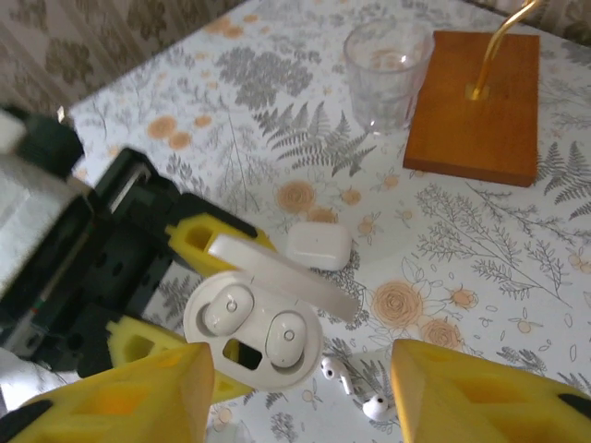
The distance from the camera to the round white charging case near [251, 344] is 144mm.
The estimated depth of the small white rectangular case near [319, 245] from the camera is 323mm.
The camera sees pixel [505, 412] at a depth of 58mm.
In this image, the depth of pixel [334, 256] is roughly 317mm.
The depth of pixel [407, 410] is 83mm.
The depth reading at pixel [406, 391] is 83mm.
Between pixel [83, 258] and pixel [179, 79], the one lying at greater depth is pixel [179, 79].
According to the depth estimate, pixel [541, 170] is 349mm from the camera.
